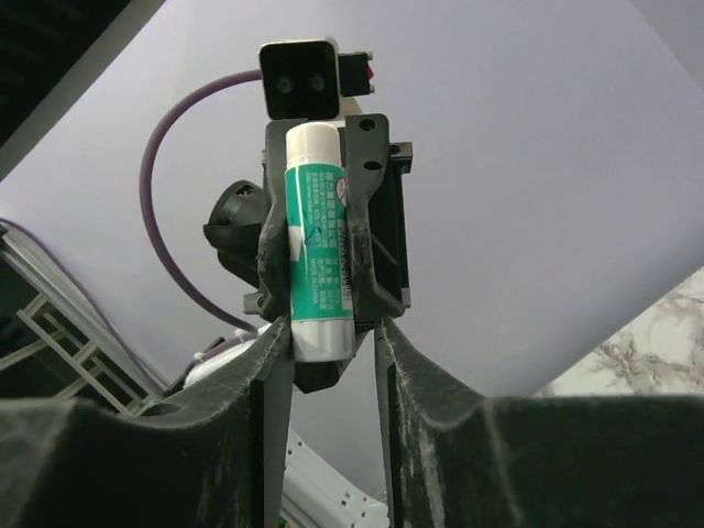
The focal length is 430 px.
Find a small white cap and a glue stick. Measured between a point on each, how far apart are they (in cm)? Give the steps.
Small white cap: at (311, 142), depth ≈ 13.1 cm
Glue stick: at (316, 184), depth ≈ 12.8 cm
Difference in the image plane ≈ 1.3 cm
Depth difference = 13.1 − 12.8 = 0.3 cm
Distance = √(difference in the image plane² + depth difference²) = √(1.3² + 0.3²) = 1.3 cm
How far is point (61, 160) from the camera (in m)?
0.746
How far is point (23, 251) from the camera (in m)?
0.773
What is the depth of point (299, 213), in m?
0.128
